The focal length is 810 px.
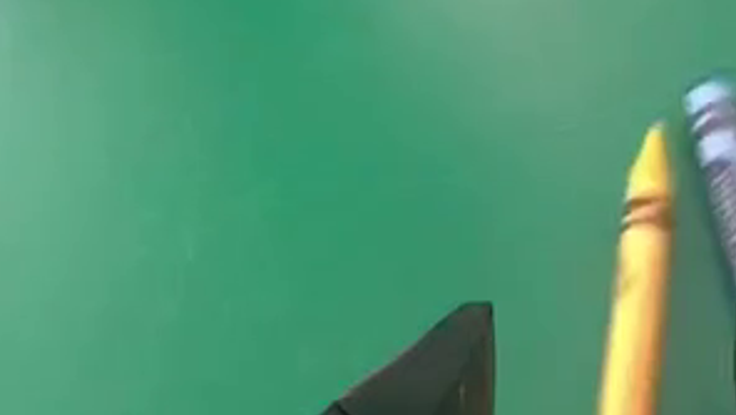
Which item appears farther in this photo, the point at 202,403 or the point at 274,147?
the point at 274,147

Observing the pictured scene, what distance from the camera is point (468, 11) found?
7.05 inches

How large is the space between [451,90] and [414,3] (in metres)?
0.028

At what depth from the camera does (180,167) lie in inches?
6.83

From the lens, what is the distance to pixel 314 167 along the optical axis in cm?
16.6

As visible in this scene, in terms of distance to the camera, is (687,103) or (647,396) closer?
(647,396)

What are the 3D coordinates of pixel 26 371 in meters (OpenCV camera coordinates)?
(-0.058, 0.029, 0.157)

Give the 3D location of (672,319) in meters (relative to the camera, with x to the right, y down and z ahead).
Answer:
(0.052, 0.019, 0.131)

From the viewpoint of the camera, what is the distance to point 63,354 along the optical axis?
0.157 metres

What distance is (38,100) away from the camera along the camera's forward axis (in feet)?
0.632

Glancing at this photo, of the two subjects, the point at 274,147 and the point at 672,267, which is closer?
the point at 672,267

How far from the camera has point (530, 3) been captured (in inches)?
6.94

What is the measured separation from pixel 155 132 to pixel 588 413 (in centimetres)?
10.7

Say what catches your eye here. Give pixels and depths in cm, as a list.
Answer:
- yellow crayon (625, 369): 12.2 cm

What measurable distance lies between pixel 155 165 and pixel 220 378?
1.99 inches

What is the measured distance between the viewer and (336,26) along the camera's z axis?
0.607ft

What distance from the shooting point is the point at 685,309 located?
13.1 centimetres

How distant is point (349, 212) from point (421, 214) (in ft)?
0.046
